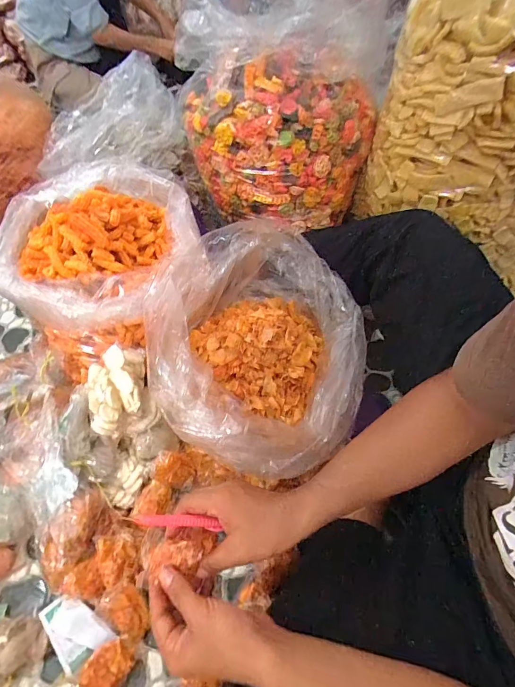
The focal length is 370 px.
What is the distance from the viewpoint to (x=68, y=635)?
1.636 ft

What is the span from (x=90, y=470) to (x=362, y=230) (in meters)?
0.64

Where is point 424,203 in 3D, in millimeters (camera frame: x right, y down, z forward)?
(320, -269, 706)

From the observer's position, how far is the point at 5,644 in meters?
0.49

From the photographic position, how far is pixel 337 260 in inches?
28.69

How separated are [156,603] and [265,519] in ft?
0.47

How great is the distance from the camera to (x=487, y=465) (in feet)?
1.42

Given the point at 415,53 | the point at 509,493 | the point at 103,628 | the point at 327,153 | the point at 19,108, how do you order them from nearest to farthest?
the point at 509,493 < the point at 103,628 < the point at 415,53 < the point at 327,153 < the point at 19,108

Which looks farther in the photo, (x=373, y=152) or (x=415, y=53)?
(x=373, y=152)

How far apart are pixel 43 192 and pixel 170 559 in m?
0.69

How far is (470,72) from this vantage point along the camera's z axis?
529mm

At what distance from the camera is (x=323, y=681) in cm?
32.7

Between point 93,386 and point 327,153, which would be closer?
point 93,386

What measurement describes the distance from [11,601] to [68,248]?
0.55m

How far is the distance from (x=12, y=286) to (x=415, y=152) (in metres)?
0.71

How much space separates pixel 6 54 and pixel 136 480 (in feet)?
5.50

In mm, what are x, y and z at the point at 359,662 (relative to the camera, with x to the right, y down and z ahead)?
(95, 299, 343)

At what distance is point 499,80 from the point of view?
0.52 m

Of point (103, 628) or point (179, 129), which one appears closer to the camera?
point (103, 628)

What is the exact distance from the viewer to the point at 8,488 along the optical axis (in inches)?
20.94

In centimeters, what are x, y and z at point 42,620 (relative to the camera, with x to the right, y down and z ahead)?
(-29.7, 38.2, 50.6)

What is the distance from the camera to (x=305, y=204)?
79.4cm

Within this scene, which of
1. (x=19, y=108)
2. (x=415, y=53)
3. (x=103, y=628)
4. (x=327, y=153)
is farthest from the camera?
(x=19, y=108)
